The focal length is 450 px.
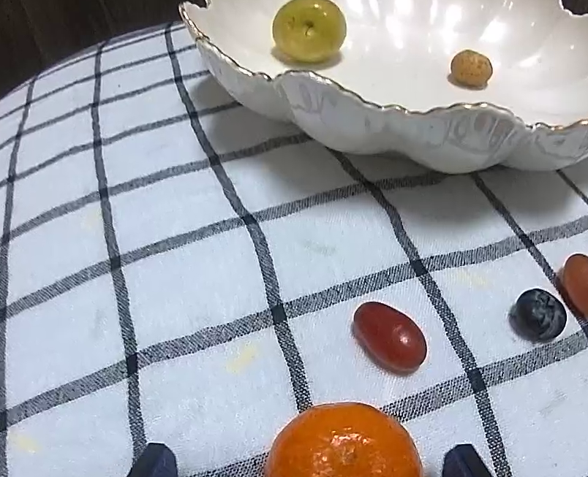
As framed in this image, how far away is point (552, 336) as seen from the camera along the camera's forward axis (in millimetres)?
151

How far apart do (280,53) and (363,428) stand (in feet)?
0.830

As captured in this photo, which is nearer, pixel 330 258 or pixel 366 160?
pixel 330 258

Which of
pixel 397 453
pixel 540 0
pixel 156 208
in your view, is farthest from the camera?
pixel 540 0

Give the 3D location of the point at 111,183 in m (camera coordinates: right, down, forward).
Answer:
(-0.097, -0.033, 0.228)

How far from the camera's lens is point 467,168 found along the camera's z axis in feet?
0.614

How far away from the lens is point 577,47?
26.2 centimetres

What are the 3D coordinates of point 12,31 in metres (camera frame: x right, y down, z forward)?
(-0.327, -0.267, 0.418)

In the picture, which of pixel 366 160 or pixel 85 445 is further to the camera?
pixel 366 160

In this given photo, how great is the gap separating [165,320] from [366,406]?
9.0 cm

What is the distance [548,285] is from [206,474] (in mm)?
159

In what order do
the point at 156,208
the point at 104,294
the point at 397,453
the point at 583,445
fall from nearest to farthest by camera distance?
1. the point at 397,453
2. the point at 583,445
3. the point at 104,294
4. the point at 156,208

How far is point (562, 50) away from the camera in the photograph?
0.900ft

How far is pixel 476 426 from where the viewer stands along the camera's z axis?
0.441ft

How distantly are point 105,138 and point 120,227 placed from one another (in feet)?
0.283

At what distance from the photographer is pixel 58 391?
0.490ft

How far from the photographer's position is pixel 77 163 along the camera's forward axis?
244 millimetres

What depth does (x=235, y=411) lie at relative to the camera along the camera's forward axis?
0.472 ft

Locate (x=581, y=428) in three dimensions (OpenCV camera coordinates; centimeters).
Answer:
(10.6, 6.4, 12.9)

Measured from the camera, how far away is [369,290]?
176 mm

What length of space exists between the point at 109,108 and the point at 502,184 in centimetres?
25.0

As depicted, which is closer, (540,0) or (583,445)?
(583,445)

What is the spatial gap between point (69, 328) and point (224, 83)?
0.424 ft
